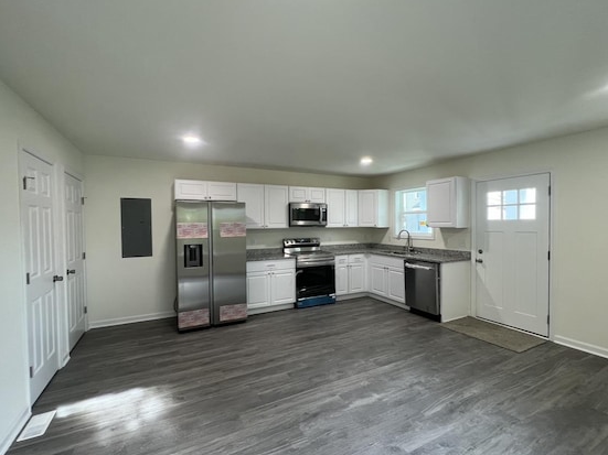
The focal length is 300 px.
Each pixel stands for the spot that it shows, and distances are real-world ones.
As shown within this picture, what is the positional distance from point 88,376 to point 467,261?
5.24 m

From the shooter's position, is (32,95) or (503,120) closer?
(32,95)

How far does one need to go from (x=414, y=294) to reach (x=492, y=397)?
95.4 inches

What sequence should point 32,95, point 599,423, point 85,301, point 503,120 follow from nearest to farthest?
point 599,423, point 32,95, point 503,120, point 85,301

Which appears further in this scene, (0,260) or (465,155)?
(465,155)

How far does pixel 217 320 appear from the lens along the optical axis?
4.58 meters

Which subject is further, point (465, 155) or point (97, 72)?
point (465, 155)

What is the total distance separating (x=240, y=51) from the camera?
1.89 metres

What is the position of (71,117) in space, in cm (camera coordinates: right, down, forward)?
(-228, -108, 307)

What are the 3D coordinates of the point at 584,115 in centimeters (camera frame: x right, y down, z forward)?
(280, -112, 286)

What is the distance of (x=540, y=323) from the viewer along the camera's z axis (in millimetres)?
3773

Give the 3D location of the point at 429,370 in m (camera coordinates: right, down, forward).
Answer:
(1.34, 1.52, 3.01)

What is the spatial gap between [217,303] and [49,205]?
2373 millimetres

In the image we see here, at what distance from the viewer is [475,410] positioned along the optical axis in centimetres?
233

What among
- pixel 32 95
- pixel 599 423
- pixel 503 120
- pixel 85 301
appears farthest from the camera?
pixel 85 301

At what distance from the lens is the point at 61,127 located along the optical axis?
11.0ft

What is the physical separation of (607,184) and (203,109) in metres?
4.39

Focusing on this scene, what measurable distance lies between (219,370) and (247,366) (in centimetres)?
30

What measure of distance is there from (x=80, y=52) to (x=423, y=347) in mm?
4216

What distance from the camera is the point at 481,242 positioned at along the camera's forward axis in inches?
179

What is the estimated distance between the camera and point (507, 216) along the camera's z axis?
13.8ft

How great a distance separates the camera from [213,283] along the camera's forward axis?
458 cm

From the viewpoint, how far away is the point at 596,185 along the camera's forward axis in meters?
3.27
